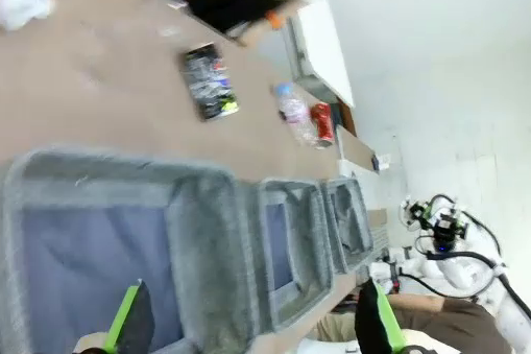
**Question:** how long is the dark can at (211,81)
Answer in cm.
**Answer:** 10.6

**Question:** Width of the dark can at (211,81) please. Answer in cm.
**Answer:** 6.4

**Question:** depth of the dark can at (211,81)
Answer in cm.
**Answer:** 54.3

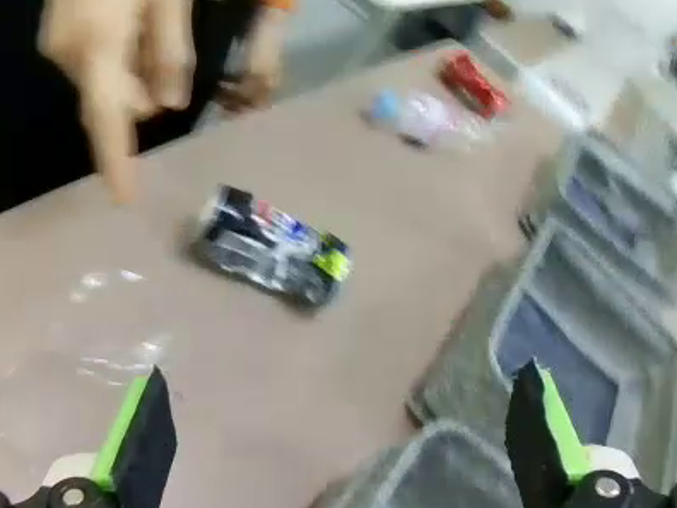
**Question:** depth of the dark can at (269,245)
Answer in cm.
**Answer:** 43.9

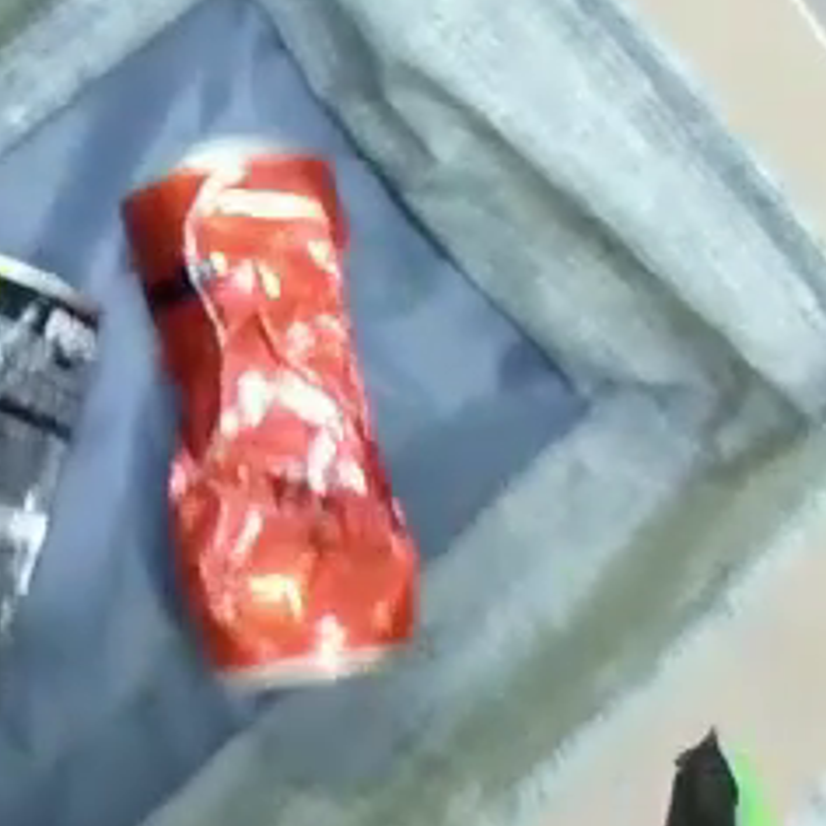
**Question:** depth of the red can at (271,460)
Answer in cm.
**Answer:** 28.9

